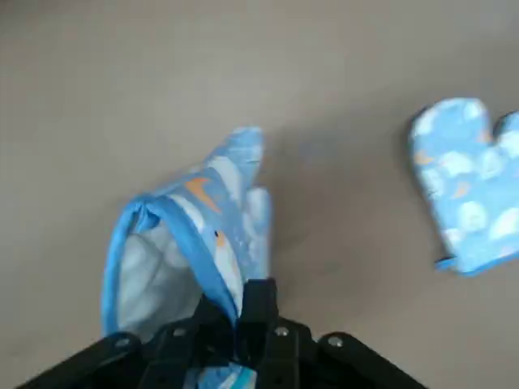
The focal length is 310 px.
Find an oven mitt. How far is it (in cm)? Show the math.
Location: (467, 168)
Endpoints: (464, 99), (464, 274)
Size in pixels = 274 − 99 = 175 px
Physical size ≈ 25.5 cm
Depth = focal length × physical size / size in pixels = 310 × 25.5 / 175 = 45.2 cm
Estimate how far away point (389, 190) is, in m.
0.45
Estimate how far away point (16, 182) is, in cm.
42.4
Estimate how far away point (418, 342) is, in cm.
51.3
